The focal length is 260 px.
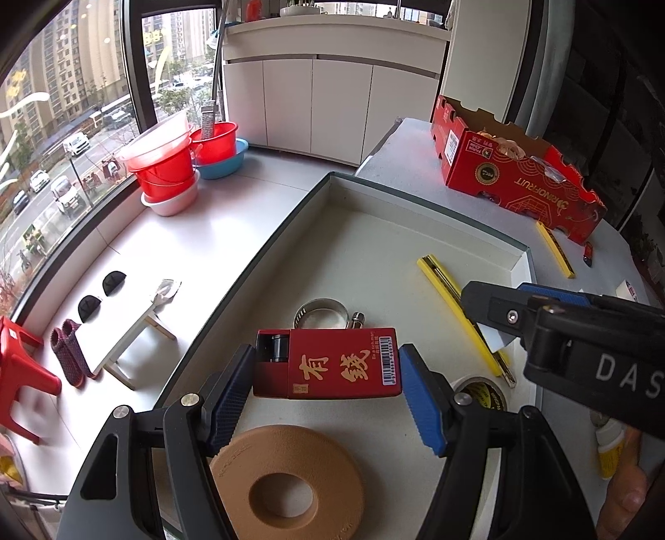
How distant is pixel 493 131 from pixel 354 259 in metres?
0.47

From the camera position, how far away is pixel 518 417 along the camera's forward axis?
0.198 feet

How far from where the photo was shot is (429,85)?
750 mm

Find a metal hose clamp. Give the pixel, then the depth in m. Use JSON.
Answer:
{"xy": [322, 312], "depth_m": 0.166}

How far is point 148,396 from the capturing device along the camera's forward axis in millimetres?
579

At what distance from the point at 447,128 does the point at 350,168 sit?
1.08 metres

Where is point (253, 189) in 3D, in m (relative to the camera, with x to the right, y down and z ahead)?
(-0.360, -0.467, 1.171)

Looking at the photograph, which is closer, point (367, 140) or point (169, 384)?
point (169, 384)

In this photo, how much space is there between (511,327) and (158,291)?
0.98m

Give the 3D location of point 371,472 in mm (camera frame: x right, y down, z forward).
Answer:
(25, 105, 113)

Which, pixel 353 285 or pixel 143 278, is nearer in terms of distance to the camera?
pixel 353 285

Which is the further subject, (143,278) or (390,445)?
(143,278)

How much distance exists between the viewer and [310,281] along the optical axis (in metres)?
0.19

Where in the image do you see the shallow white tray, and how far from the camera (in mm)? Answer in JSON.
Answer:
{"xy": [374, 249], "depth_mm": 211}

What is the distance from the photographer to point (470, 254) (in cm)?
21.8

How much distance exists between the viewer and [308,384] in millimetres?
105

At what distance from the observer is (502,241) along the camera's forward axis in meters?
0.19

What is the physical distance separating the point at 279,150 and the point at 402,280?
1.51 m

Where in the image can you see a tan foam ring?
[287, 484]

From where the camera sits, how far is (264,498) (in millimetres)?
98
